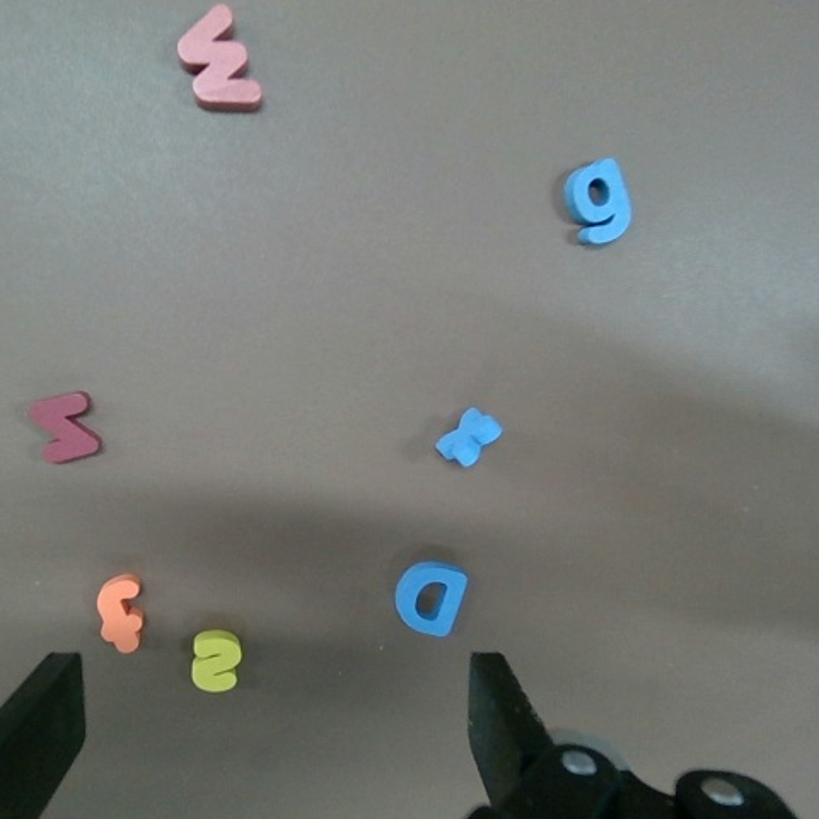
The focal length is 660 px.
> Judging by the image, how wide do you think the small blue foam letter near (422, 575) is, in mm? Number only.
30
